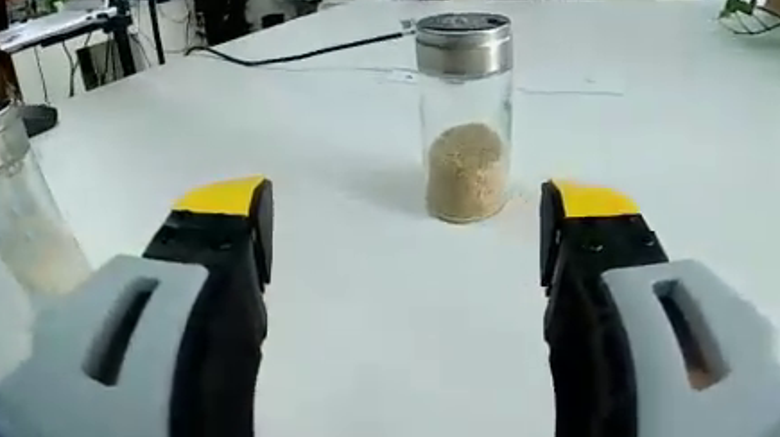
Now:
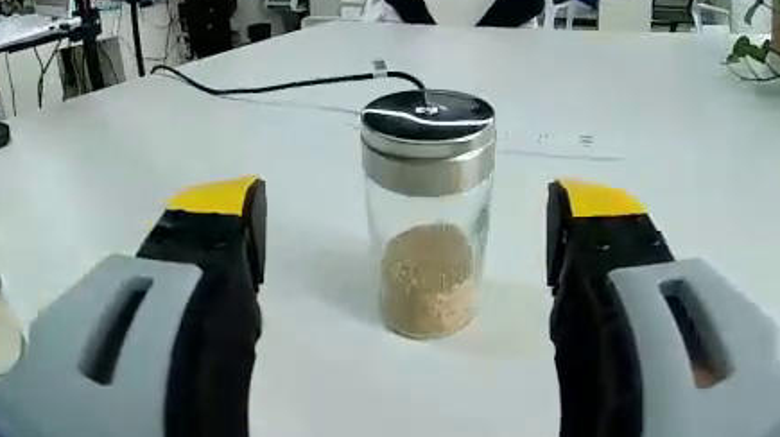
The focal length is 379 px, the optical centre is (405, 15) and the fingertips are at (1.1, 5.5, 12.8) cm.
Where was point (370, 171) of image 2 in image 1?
[422, 64]
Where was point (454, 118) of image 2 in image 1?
[483, 22]
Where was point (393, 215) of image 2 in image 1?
[441, 100]
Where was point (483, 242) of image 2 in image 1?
[509, 128]
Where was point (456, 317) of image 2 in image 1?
[493, 198]
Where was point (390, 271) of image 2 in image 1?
[436, 158]
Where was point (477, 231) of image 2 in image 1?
[504, 114]
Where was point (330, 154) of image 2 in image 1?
[365, 105]
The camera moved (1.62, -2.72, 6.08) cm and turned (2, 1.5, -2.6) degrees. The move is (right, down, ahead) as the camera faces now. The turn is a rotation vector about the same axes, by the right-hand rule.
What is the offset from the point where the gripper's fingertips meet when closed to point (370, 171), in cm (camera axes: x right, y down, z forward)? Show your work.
Match in image 1: (422, 64)
Lens distortion: too large to triangulate
Depth by eye ≈ 13.9 cm
Right of the camera ≈ -1.4 cm
Down from the camera ≈ 6.1 cm
Offset = (right, down, depth) - fingertips = (-1.4, 6.1, 13.9) - (1.1, 5.5, 12.8) = (-2.5, 0.6, 1.1) cm
Between the fingers? maybe
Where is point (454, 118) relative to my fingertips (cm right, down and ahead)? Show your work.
Match in image 1: (483, 22)
Lens distortion: small
Corrected for the turn = (483, 22) rotated by (-2, -1.5, 2.6) degrees = (472, 38)
Disparity in y = 38 - 118 = -80 px
Pixels from centre = 38 - 15 = 23 px
Depth = (focal length × move down - pixels from centre × move ahead) / disparity = (379 × (-2.72) - 23 × 6.08) / (-80) = (-1030.88 - 139.84) / (-80) = -1170.72 / (-80) = 14.6 cm
Right of the camera = (x - centre x) × depth / focal length = (454 - 405) × 14.6 / 379 = 1.9 cm
Down from the camera = (y - centre y) × depth / focal length = (118 - 15) × 14.6 / 379 = 4.0 cm
Offset = (right, down, depth) - fingertips = (1.9, 4.0, 14.6) - (1.1, 5.5, 12.8) = (0.8, -1.5, 1.8) cm
Between the fingers? no
